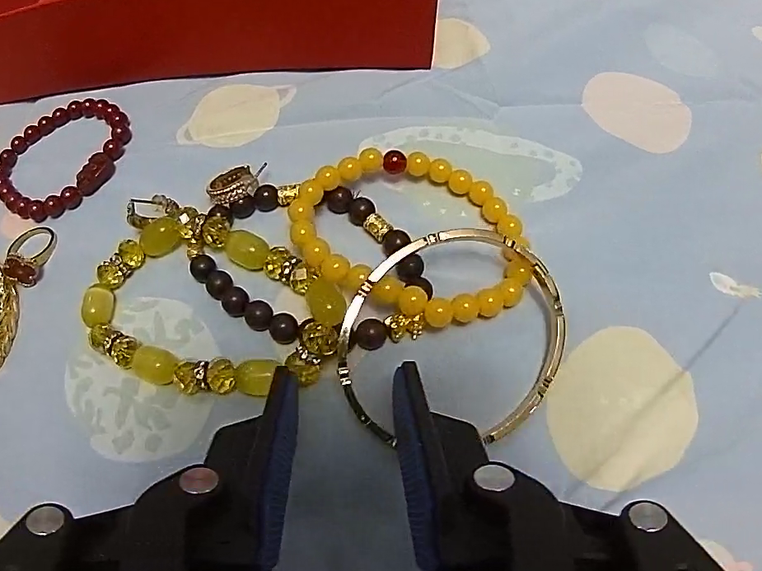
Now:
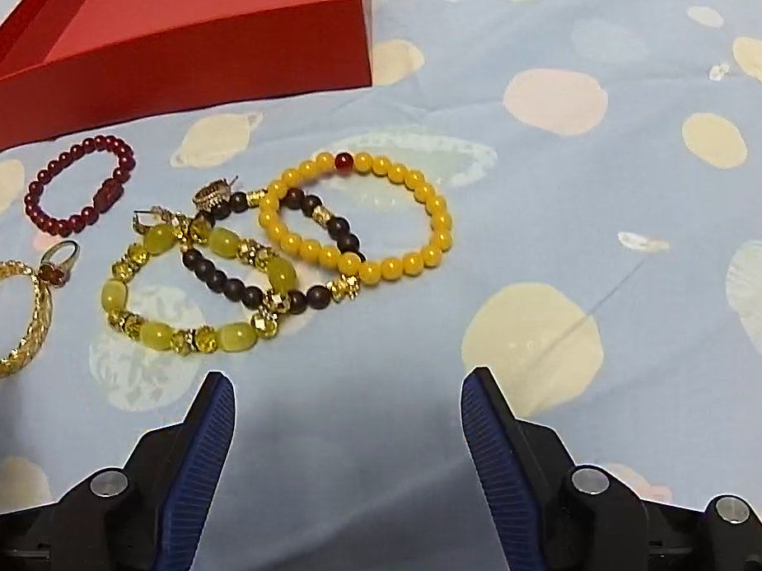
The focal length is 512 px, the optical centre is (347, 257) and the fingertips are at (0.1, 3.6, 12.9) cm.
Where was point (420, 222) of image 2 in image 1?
[493, 247]
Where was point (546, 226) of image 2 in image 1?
[637, 260]
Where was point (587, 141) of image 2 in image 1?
[673, 161]
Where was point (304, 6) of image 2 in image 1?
out of view
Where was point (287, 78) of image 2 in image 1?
[330, 47]
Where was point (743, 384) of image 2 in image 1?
out of view
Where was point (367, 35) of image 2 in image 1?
[434, 4]
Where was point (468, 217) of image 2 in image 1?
[550, 242]
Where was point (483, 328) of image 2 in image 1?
[572, 380]
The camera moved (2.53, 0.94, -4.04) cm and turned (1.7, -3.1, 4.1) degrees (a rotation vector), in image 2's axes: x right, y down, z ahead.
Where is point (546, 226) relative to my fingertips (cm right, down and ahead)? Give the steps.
Same point in image 1: (637, 260)
Lens distortion: too large to triangulate
Depth by eye: about 17.5 cm
Right of the camera: about 7.2 cm
Down from the camera: about -1.1 cm
From the fingertips = (right, down, depth) - fingertips = (7.2, -1.1, 17.5) - (0.1, 3.6, 12.9) = (7.1, -4.7, 4.6) cm
If I closed now, would that point be between the fingertips? no
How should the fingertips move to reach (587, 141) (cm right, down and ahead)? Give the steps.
Same point in image 1: (673, 161)
Lens distortion: too large to triangulate
Depth by eye: about 19.1 cm
Right of the camera: about 9.9 cm
Down from the camera: about -4.8 cm
From the fingertips = (right, down, depth) - fingertips = (9.9, -4.8, 19.1) - (0.1, 3.6, 12.9) = (9.8, -8.4, 6.2) cm
If I closed now, would that point be between the fingertips? no
